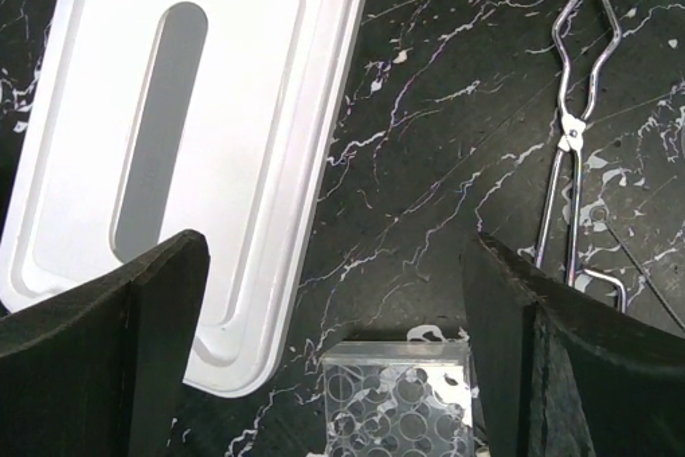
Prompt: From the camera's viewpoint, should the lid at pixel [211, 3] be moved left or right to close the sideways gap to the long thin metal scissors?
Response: right

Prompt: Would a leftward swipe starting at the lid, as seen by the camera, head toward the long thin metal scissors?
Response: no

